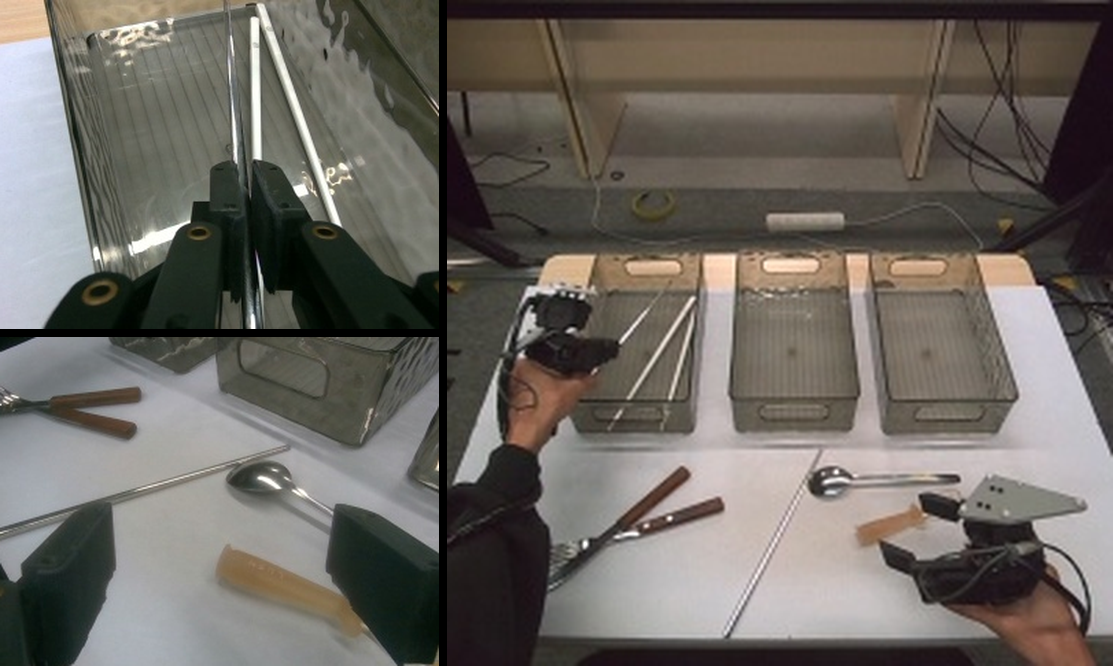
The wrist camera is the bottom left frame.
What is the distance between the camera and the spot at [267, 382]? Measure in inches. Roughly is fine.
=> 11
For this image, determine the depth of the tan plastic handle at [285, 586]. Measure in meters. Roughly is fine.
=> 0.18
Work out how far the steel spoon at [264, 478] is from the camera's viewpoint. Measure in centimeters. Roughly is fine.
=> 23
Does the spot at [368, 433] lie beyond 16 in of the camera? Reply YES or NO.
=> NO
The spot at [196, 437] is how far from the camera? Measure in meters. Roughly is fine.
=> 0.28
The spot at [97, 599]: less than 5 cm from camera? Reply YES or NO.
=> NO
